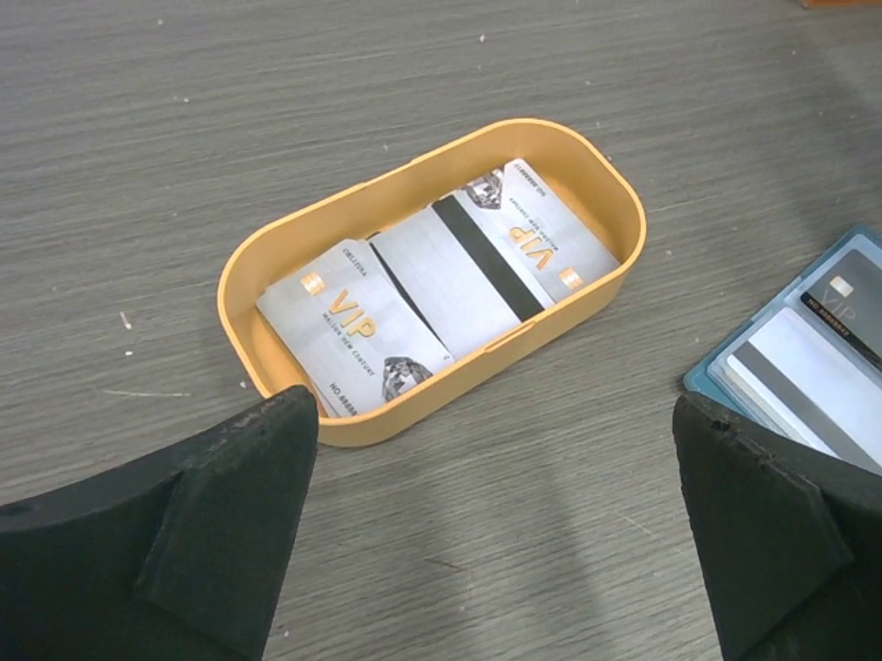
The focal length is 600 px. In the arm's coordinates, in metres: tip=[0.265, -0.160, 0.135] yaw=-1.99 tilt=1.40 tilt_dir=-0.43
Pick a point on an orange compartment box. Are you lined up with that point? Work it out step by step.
Orange compartment box: at (372, 205)
Spot straight below the gripper: (472, 517)
Gap right in the picture ≈ -0.052 m
Gap up in the picture ≈ 0.133 m
Picture right, in the arm's axes = (cos(yaw), sin(yaw)) = (cos(-1.99), sin(-1.99)) = (-0.407, -0.913)
Picture up, in the arm's axes = (-sin(yaw), cos(yaw)) = (0.913, -0.407)
Move = gap right × picture right + gap up × picture up = -0.052 × (-0.407, -0.913) + 0.133 × (0.913, -0.407) = (0.143, -0.007) m
Goal = tip + move = (0.265, -0.160) + (0.143, -0.007) = (0.408, -0.167) m
Distance to move = √(0.143² + (-0.007)²) = 0.143 m
Lined up (within 0.02 m)? 0.143 ≥ 0.02, so no
